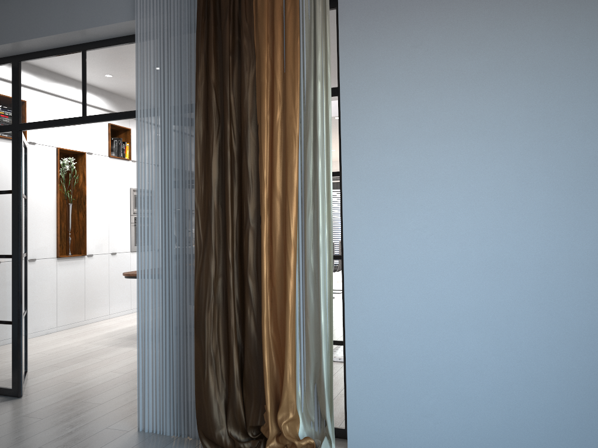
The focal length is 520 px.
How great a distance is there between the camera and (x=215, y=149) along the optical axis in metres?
3.08

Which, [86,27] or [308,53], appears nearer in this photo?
[308,53]

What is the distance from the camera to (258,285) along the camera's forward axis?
9.88 ft

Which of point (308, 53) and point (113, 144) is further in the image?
point (113, 144)

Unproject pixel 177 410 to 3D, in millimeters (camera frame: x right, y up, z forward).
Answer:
(-760, -1254, 3245)

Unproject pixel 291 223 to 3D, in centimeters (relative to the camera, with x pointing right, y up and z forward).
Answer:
(-4, -7, 291)

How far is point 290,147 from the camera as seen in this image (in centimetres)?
294

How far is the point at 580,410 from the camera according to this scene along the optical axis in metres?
2.51

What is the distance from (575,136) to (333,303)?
161 cm

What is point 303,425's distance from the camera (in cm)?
292

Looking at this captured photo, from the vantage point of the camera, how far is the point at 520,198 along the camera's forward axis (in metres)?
2.63

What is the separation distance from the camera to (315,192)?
2.93 metres

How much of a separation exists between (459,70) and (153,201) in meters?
2.00

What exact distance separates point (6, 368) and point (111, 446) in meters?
1.57

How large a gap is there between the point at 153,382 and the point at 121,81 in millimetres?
2127

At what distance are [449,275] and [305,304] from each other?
81cm

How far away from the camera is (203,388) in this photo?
2954 millimetres

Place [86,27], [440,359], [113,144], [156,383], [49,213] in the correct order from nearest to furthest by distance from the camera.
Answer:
[440,359] → [156,383] → [86,27] → [49,213] → [113,144]

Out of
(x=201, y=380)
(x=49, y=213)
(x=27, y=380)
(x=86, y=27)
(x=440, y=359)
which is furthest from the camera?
(x=49, y=213)

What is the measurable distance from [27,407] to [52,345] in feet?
7.36

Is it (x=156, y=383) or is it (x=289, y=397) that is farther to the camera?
(x=156, y=383)

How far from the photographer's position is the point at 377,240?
2.88m

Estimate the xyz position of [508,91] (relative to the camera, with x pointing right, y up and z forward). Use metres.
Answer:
(1.08, 0.61, 2.66)
